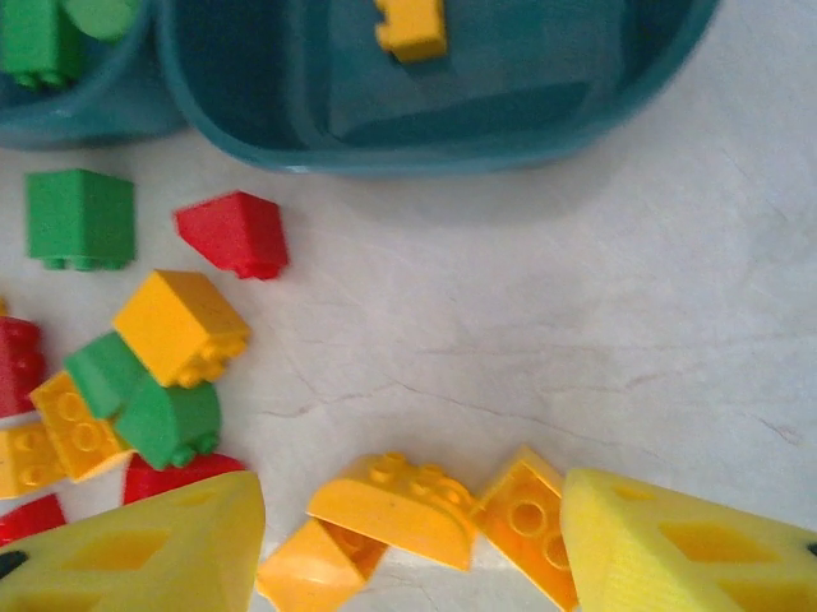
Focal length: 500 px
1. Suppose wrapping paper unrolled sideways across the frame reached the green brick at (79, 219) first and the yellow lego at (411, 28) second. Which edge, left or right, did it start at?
left
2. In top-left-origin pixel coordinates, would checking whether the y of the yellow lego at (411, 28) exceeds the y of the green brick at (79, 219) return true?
no
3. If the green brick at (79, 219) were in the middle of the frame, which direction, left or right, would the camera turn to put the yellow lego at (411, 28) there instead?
right
